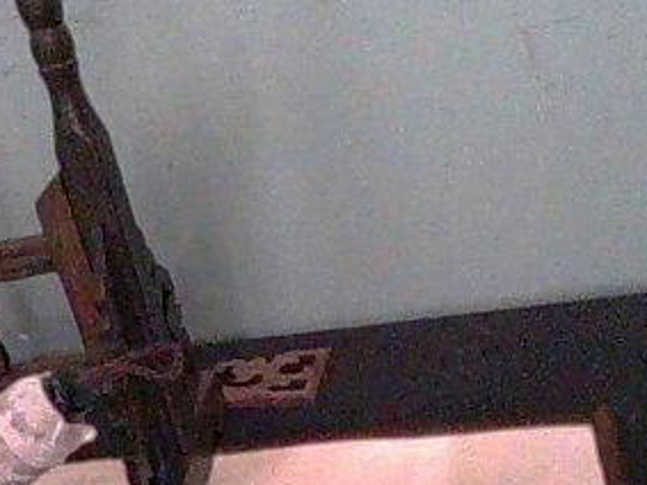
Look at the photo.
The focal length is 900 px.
Length of the straight line joining the rack post at (x=85, y=202) and the surface at (x=275, y=126)?
A. 12.6 cm
B. 6.6 cm
C. 3.5 cm
A.

Length of the straight line joining the surface at (x=277, y=406) and the surface at (x=266, y=261)?
A. 13.2 cm
B. 7.3 cm
B.

Length of the straight line joining the surface at (x=26, y=307) and the surface at (x=538, y=243)?
A. 23.6 cm
B. 45.3 cm
A.

Length of the straight line joining the surface at (x=33, y=92) and the surface at (x=101, y=99)?
A. 1.1 cm
B. 3.2 cm
C. 1.9 cm
D. 0.7 cm
B.

